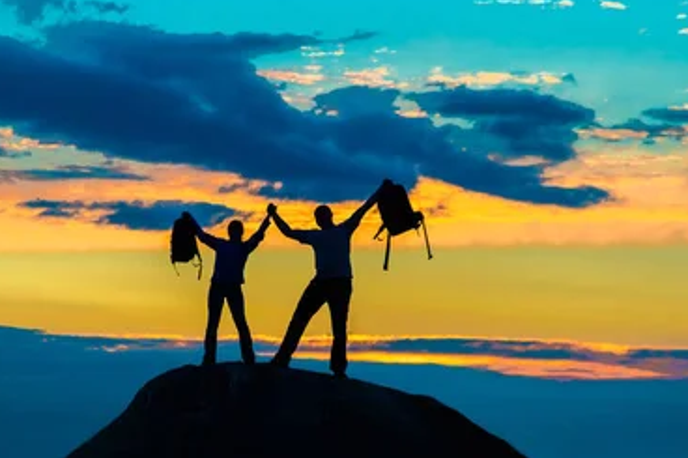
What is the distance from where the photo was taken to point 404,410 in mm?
17412

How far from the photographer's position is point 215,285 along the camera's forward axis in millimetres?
18835

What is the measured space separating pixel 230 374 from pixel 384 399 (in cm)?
183

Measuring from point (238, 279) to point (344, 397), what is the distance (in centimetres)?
254

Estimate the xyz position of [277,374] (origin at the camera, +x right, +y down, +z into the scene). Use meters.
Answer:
(-0.78, 1.71, 17.40)

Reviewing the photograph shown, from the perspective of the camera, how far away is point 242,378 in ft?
56.6

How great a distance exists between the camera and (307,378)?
17.4 meters

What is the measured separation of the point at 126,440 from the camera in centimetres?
1697

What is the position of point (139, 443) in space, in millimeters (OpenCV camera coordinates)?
(-2315, 2431, 16720)

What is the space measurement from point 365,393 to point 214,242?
2952 millimetres

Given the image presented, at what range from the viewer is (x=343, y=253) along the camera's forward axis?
718 inches

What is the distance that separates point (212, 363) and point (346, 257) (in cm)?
211

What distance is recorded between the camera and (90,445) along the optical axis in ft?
57.5

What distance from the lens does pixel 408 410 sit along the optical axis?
17476mm

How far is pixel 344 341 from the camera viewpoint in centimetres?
1819

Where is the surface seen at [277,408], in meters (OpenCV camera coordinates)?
(-0.75, 2.02, 16.72)

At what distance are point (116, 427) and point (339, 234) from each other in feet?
11.7
